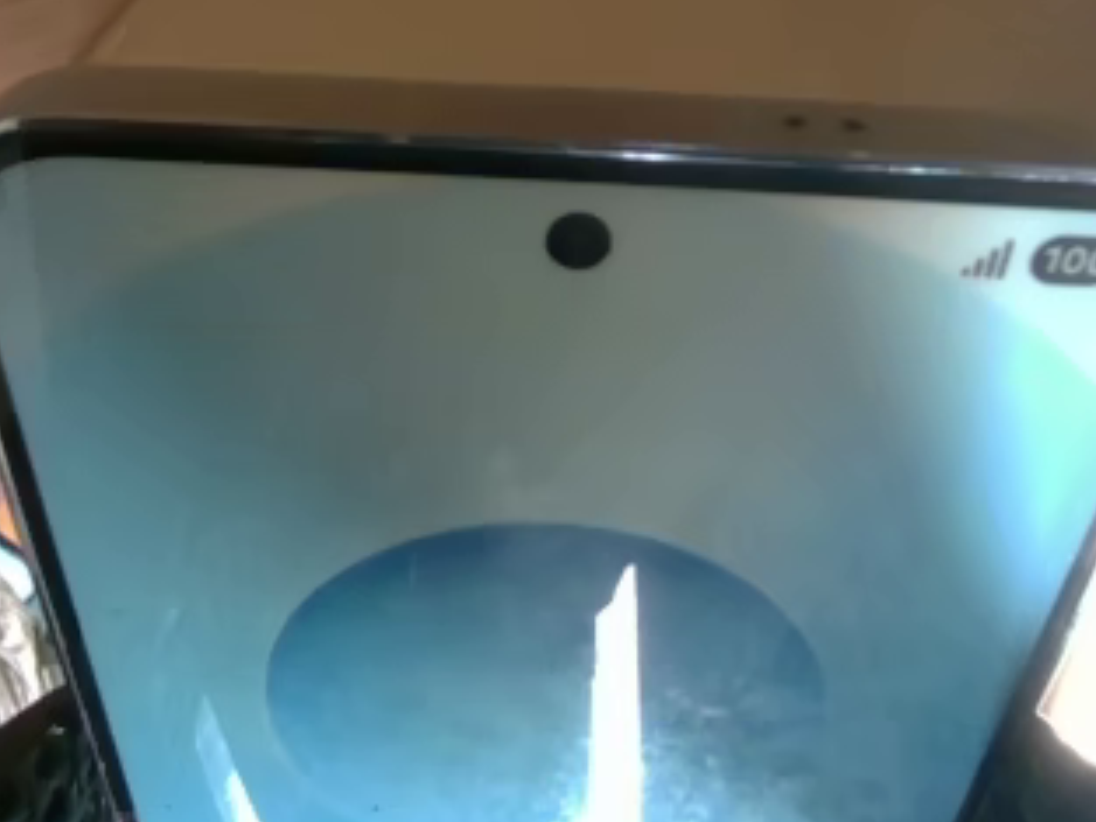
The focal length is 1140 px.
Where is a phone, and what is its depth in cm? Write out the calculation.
Pixel: (565, 463)
Opposite edges: (28, 541), (1085, 579)
Span in pixels = sqrt((1085 - 28)^2 + (579 - 541)^2) = 1058 px
Actual span: about 6.9 cm
Depth = focal length * actual span / span in pixels = 1140 * 6.9 / 1058 = 7.4 cm
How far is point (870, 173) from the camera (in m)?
0.059
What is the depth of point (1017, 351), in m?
0.064
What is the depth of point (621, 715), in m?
0.081
